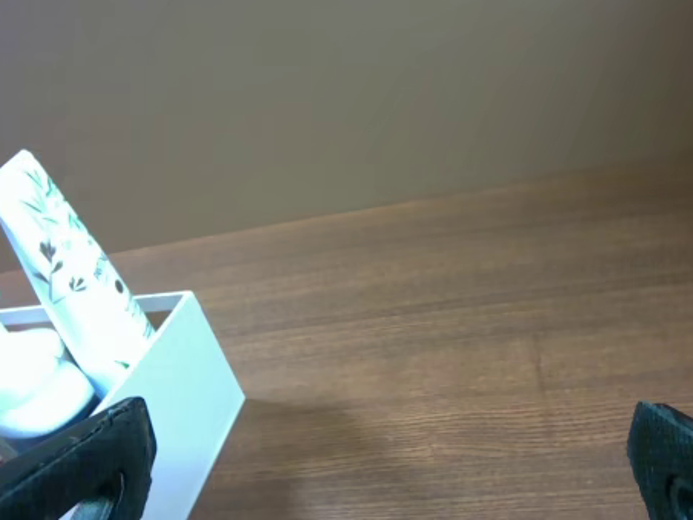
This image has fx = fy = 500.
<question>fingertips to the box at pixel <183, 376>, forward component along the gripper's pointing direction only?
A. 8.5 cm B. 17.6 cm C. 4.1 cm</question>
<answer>B. 17.6 cm</answer>
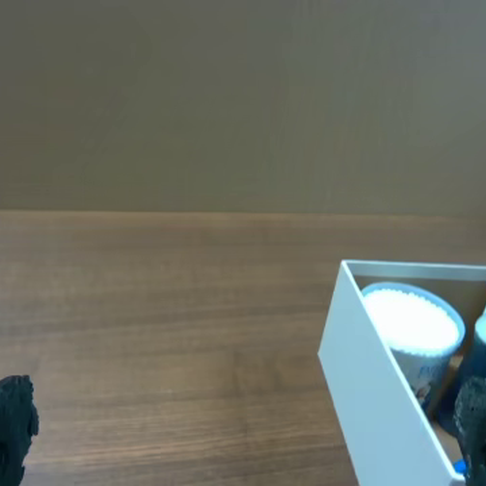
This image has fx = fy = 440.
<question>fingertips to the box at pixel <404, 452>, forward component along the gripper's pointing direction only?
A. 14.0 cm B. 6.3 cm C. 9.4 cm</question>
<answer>C. 9.4 cm</answer>
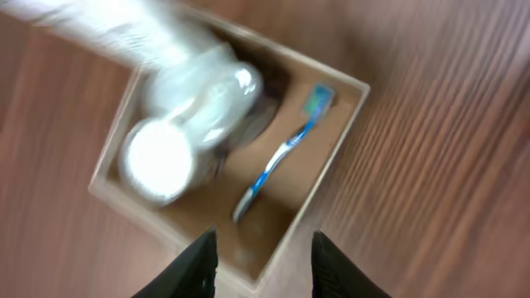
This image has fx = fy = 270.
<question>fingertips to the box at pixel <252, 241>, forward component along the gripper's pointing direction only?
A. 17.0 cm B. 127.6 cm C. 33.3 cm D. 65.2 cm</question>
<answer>A. 17.0 cm</answer>
